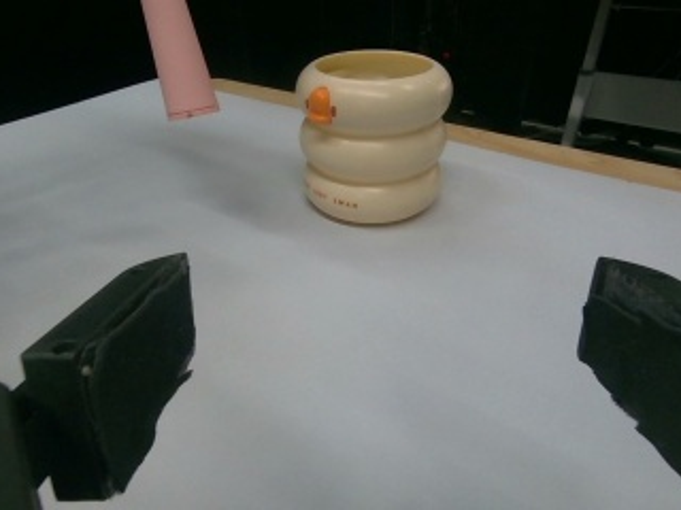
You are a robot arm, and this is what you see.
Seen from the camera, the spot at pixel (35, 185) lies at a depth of 39.1 centimeters.
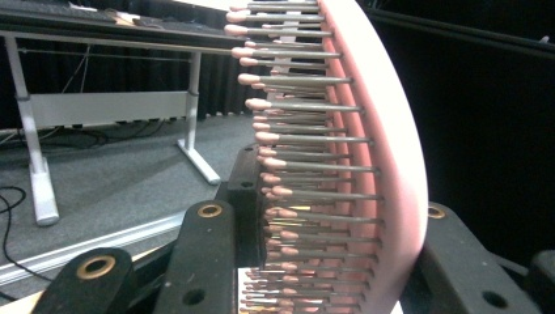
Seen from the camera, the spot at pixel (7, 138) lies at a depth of 148.2 centimeters.
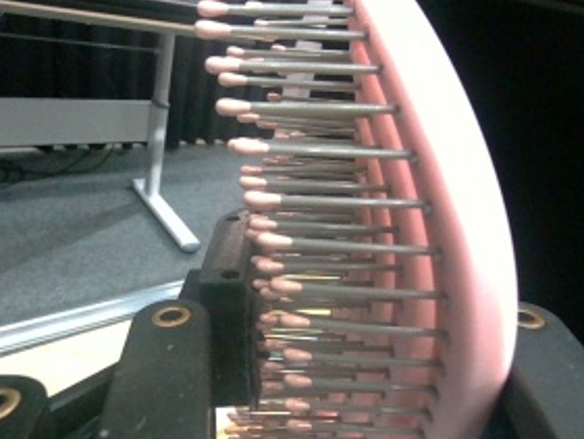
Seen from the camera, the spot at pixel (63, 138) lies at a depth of 151.5 centimeters.
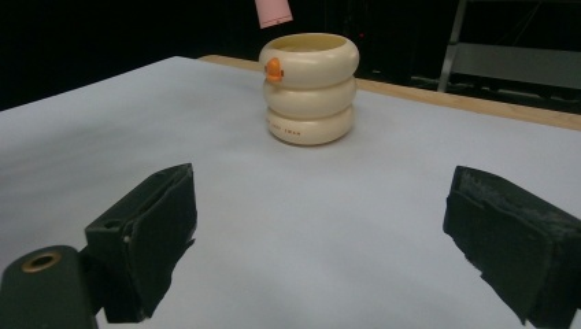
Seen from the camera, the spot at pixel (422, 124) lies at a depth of 35.6 centimeters.
